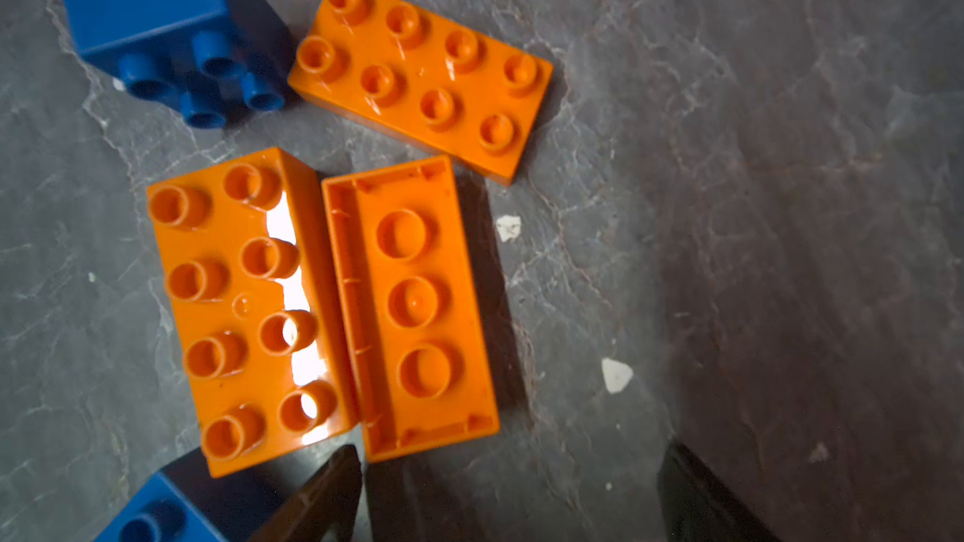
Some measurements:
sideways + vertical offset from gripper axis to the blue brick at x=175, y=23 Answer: 6.7 centimeters left, 9.1 centimeters up.
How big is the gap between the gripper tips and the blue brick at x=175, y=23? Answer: 11.7 centimeters.
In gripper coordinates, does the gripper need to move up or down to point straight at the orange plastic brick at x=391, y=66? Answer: Up.
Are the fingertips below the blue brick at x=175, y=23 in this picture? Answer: Yes.
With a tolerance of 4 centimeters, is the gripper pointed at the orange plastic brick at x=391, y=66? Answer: No.
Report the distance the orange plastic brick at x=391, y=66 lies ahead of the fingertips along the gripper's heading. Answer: 4.9 centimeters.
